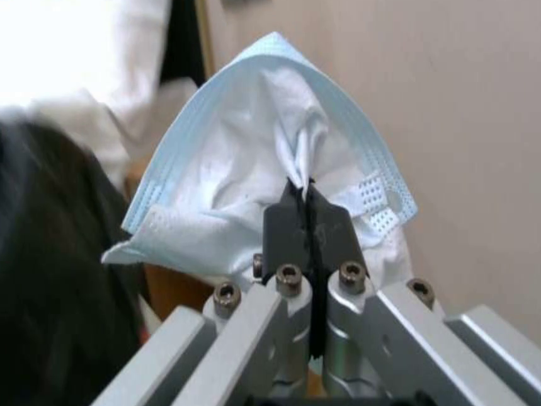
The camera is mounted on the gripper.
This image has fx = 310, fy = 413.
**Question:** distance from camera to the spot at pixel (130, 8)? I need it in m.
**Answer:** 0.824m

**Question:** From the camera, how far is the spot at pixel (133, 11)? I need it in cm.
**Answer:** 82.5cm

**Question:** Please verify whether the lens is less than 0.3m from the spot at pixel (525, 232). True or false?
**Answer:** false

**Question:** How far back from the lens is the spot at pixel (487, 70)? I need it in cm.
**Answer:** 56.7cm

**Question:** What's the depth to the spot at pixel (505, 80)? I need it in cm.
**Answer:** 55.5cm

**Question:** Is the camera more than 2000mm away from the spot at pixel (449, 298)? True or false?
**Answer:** false

